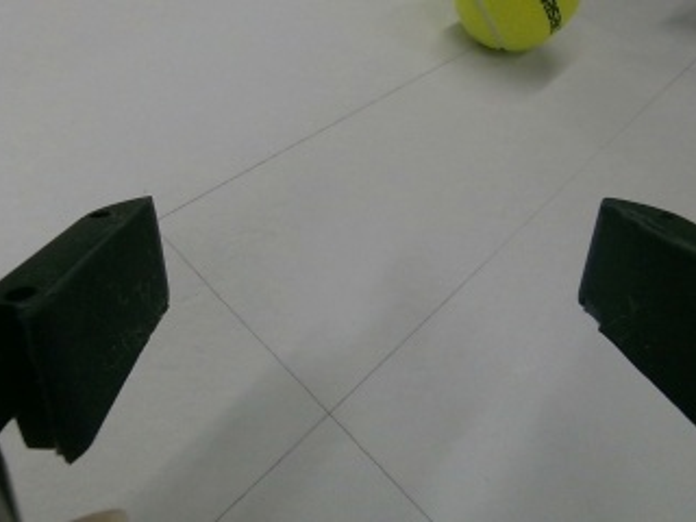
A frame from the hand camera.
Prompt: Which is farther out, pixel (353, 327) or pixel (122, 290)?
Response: Pixel (353, 327)

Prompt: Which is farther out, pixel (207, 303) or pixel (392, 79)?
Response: Pixel (392, 79)

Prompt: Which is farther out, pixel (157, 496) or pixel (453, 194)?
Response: Pixel (453, 194)

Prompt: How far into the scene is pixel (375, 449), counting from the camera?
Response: 0.126 m

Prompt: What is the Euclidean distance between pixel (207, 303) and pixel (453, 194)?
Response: 0.106 m

